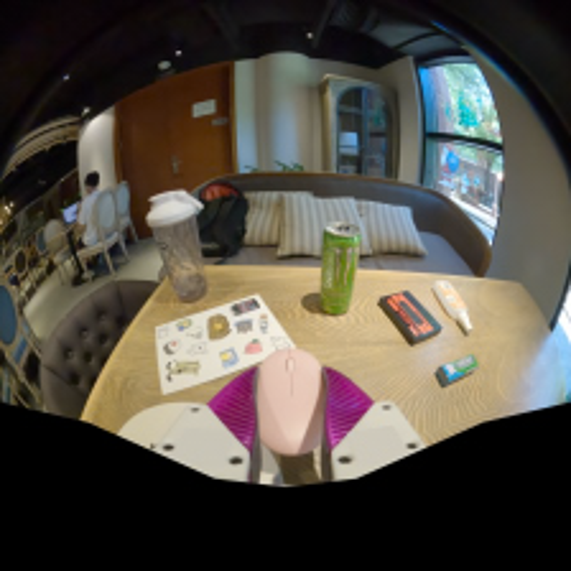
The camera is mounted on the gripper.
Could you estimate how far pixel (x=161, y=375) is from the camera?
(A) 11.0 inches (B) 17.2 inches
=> A
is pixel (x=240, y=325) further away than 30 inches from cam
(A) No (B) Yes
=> A
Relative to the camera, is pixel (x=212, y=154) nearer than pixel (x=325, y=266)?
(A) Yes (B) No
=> B
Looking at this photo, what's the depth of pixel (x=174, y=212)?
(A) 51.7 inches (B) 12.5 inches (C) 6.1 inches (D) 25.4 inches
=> B
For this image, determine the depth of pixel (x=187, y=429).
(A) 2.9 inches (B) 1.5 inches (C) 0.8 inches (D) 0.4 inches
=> A
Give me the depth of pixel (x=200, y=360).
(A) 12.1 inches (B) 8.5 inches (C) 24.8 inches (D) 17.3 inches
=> A
